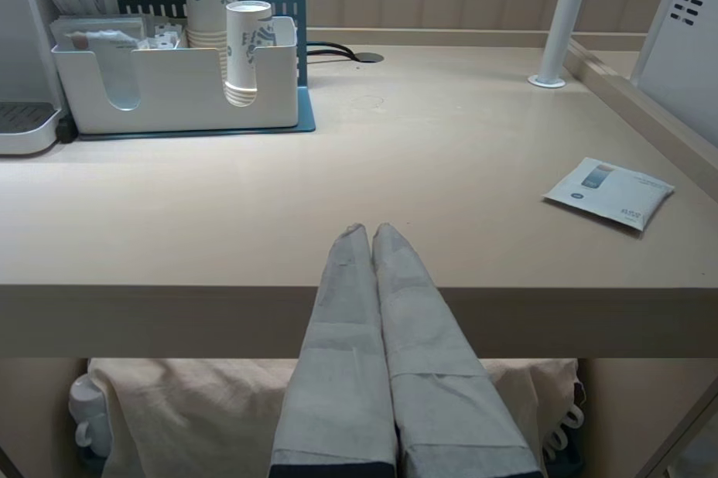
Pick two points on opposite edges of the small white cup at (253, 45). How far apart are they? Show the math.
Real span ~ 5.4 cm
Edges: (227, 45), (274, 45)
Span in the image = 274 - 227 = 47 px
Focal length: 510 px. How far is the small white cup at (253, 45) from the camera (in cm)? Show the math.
Distance = focal length * real span / span in the image = 510 * 5.4 / 47 = 58.6 cm
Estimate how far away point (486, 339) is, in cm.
46.3
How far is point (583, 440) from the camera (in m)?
0.773
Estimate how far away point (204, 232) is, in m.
0.478
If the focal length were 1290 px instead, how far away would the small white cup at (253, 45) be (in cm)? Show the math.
Distance = focal length * real span / span in the image = 1290 * 5.4 / 47 = 148.2 cm
